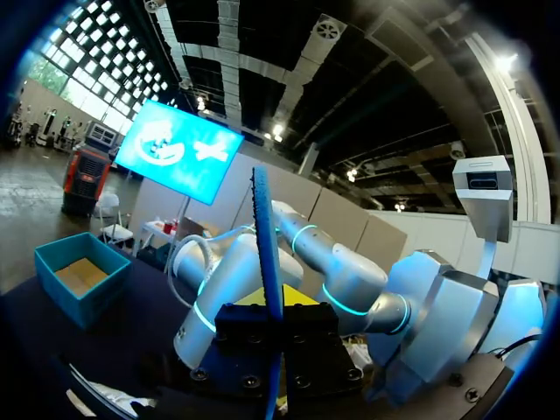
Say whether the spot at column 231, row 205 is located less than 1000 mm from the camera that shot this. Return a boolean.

false

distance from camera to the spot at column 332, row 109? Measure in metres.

about 4.642 m

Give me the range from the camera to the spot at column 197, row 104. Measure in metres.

about 6.430 m

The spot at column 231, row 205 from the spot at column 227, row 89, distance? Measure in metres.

about 5.258 m

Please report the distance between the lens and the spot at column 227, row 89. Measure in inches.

about 202.7 in

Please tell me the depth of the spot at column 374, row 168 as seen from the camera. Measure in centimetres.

about 625.1 cm

